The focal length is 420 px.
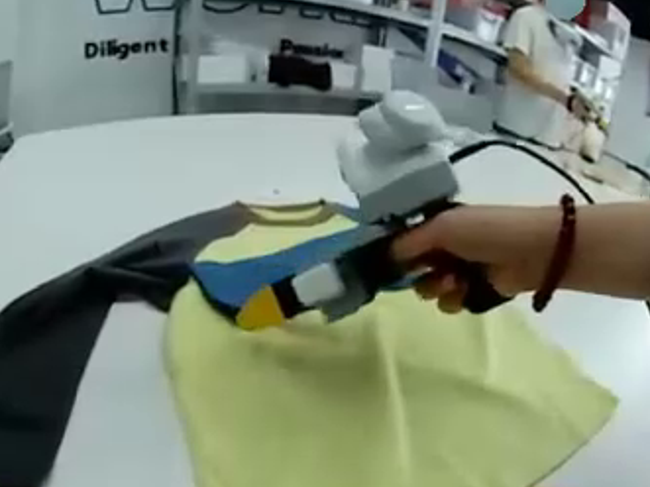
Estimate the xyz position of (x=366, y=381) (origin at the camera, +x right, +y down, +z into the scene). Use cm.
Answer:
(3.1, 9.9, 29.0)

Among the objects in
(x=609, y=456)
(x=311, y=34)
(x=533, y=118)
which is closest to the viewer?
(x=609, y=456)

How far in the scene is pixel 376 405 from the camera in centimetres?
27.2

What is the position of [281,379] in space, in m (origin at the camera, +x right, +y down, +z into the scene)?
(-0.030, 0.095, 0.280)

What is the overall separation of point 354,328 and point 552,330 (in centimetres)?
23.7

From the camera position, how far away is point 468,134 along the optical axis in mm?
1203

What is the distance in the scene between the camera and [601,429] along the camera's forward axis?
11.19 inches

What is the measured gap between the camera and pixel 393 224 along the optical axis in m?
0.28

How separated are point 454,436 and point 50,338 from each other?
313mm

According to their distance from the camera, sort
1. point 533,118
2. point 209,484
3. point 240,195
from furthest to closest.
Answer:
1. point 533,118
2. point 240,195
3. point 209,484

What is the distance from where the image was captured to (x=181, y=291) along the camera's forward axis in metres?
0.34

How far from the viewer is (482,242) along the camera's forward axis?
0.827 ft

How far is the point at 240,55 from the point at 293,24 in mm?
841

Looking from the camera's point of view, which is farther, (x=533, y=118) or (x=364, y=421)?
(x=533, y=118)

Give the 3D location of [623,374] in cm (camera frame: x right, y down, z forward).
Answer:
(33.7, 12.3, 35.9)

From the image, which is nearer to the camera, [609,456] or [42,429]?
[42,429]

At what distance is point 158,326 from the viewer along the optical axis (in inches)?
12.39

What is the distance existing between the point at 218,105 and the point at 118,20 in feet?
2.85

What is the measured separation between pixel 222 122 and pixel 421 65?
6.075 feet

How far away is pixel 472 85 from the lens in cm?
339.9

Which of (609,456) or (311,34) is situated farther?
(311,34)

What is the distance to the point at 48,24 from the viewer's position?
6.036 ft

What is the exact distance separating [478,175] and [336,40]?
2.37 m
